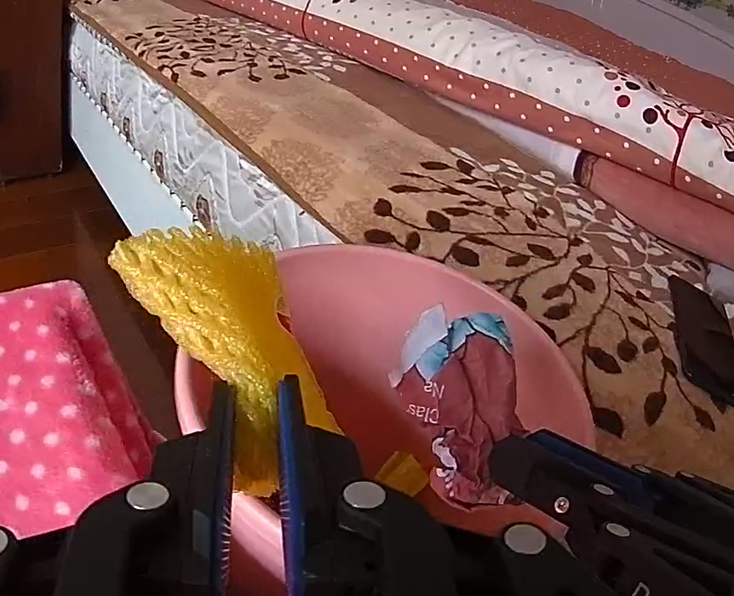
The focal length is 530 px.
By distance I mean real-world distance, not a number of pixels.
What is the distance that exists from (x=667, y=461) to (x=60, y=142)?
1.379 metres

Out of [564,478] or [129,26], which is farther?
[129,26]

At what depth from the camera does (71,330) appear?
0.255 metres

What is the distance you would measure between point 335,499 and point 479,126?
2.073 ft

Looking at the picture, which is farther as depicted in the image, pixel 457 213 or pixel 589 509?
pixel 457 213

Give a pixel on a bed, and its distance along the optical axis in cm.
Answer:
(466,125), 63.2 cm

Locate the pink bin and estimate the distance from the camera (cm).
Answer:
[551, 372], 30.8 cm

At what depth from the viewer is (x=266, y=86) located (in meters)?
0.614

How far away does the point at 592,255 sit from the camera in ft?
1.459

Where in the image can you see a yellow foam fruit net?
[206,300]

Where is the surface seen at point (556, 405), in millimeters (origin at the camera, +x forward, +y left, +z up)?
(296, -115, -64)

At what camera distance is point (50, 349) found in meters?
0.233

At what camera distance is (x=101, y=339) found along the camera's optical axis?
270 millimetres

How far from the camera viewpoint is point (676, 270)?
18.80 inches

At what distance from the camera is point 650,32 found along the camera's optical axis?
2036 millimetres

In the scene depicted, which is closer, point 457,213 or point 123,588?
point 123,588

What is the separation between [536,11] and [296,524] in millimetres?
1713

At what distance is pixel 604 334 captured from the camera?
37.3cm

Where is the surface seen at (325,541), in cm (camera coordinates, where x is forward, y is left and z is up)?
(7.4, 0.5, -3.7)

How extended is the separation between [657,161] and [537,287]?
222mm
